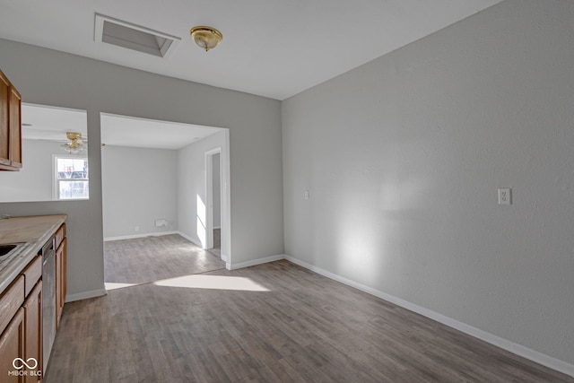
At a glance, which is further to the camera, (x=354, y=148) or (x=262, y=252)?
(x=262, y=252)

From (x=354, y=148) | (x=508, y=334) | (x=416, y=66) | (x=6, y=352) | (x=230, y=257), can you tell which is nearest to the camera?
(x=6, y=352)

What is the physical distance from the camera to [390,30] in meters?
2.58

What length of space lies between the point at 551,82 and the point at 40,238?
3539mm

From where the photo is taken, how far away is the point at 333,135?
12.2 ft

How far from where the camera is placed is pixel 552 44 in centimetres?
195

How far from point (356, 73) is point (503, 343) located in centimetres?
297

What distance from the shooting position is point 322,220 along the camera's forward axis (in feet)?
13.0

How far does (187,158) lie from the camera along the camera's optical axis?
23.1 feet

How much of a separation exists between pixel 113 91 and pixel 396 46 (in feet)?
10.3

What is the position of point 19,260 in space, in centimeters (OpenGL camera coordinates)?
(-126, -33, -134)

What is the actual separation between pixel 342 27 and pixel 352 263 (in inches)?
101

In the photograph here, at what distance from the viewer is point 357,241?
11.3 ft

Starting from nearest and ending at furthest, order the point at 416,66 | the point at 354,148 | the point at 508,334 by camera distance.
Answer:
1. the point at 508,334
2. the point at 416,66
3. the point at 354,148

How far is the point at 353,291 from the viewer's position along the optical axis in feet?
11.0

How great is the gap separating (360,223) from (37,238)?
9.59 ft

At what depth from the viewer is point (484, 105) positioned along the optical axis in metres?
2.29

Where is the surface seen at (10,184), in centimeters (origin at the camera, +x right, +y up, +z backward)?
(-592, 15, -607)

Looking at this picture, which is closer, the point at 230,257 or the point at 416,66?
the point at 416,66

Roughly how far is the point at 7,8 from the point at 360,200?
3.63m

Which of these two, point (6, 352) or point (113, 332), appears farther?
point (113, 332)

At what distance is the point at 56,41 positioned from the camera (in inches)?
109

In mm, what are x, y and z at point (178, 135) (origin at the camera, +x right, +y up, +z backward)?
(-2210, 1137, -5805)
